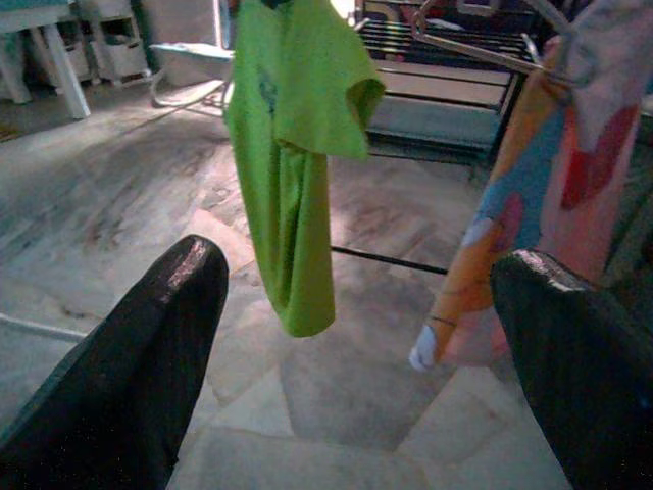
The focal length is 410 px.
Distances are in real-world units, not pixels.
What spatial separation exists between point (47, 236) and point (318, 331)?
97.2cm

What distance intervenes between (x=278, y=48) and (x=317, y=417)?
26.40 inches

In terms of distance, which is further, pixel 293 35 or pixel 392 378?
pixel 392 378

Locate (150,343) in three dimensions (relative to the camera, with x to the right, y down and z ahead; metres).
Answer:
(-0.028, 0.016, 0.065)

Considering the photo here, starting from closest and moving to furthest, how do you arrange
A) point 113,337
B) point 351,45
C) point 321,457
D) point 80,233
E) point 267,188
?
point 113,337, point 351,45, point 267,188, point 321,457, point 80,233

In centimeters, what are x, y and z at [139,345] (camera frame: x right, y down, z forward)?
(-2.9, 1.6, 6.3)

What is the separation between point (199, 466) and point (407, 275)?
670 millimetres

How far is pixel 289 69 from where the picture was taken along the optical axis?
0.46 meters

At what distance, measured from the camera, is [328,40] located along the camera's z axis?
404 mm

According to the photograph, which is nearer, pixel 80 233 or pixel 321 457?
pixel 321 457

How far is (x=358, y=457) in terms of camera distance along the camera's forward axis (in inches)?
30.17

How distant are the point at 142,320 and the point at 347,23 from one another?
0.39m

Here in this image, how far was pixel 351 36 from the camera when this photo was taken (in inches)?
15.06

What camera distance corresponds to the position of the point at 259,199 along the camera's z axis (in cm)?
70.7

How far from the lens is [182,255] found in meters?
0.09

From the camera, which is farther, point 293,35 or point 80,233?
point 80,233

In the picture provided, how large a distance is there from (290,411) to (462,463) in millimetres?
338

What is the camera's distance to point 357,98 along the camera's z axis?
0.40 metres

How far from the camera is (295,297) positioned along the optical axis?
65.7 centimetres

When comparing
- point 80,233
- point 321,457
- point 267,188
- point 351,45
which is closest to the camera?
point 351,45

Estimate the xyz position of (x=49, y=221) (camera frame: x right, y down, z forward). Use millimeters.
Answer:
(-864, -60, 1278)

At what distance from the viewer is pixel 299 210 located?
0.58 m

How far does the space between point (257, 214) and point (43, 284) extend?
704 millimetres
